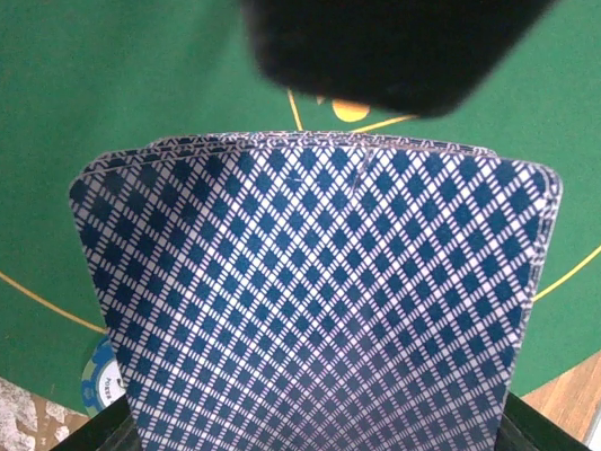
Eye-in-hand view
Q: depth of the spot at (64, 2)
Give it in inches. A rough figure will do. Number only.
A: 7
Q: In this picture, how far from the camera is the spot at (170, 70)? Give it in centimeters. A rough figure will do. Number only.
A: 19
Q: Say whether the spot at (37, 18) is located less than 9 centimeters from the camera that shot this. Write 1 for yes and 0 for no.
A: 0
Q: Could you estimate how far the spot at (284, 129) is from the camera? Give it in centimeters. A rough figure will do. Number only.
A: 19
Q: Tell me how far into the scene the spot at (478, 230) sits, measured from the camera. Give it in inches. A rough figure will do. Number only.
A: 2
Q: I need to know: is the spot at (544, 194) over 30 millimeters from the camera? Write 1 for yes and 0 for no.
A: 1
